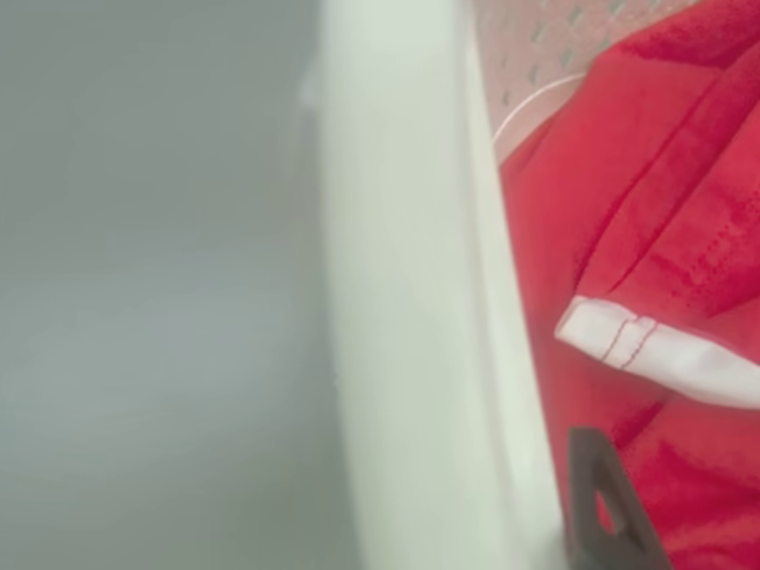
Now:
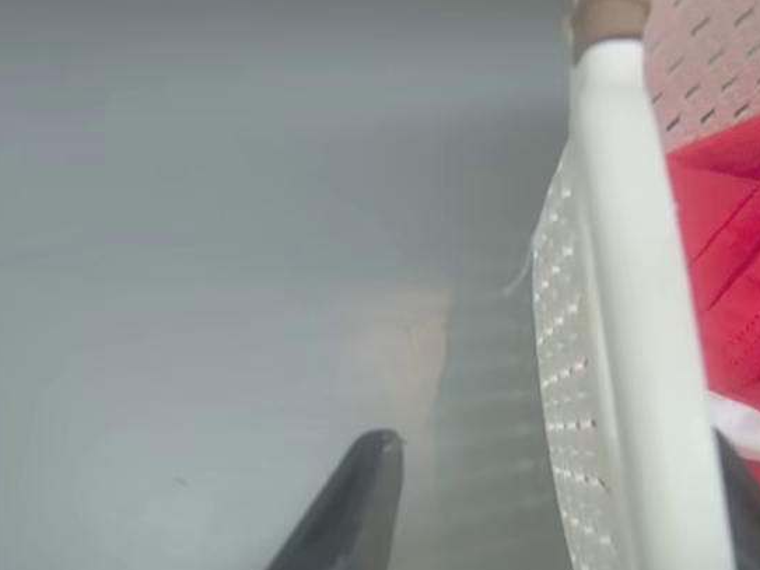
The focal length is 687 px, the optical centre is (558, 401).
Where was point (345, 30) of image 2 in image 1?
out of view
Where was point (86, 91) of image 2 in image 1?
out of view
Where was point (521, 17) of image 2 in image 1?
out of view
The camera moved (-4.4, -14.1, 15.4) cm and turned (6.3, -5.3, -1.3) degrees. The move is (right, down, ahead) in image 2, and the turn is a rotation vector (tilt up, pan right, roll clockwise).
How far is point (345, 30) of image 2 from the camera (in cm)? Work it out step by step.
Match in image 1: out of view, so can't triangulate
Estimated depth ≈ 25.2 cm
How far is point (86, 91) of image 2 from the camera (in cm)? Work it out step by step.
Match in image 1: out of view, so can't triangulate
Estimated depth ≈ 23.2 cm
